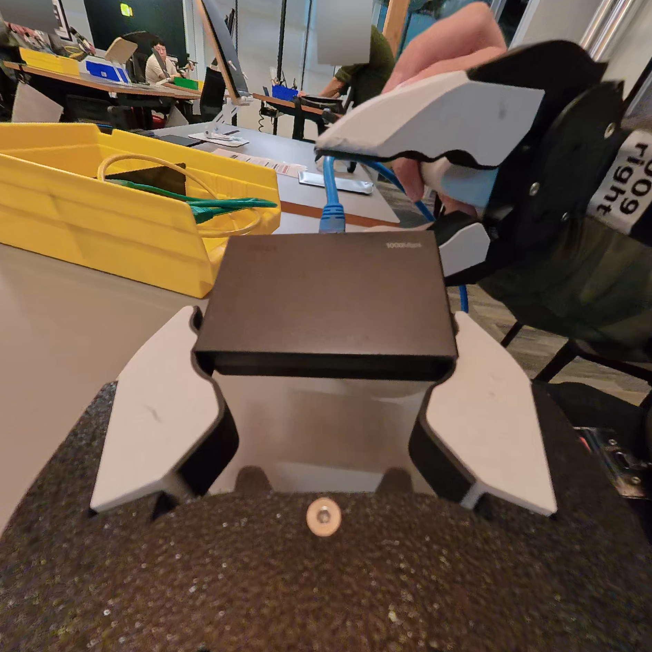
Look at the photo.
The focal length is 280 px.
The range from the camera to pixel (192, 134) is one hundred one centimetres.
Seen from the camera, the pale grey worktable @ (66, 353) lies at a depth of twenty-one centimetres.
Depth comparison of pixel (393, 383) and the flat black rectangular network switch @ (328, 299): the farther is pixel (393, 383).
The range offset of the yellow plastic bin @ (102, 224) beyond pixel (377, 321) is seventeen centimetres.
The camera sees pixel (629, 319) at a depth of twenty-five centimetres.
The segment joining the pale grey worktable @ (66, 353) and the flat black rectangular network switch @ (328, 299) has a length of twenty-four centimetres.
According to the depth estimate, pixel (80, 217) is twenty-six centimetres from the camera.
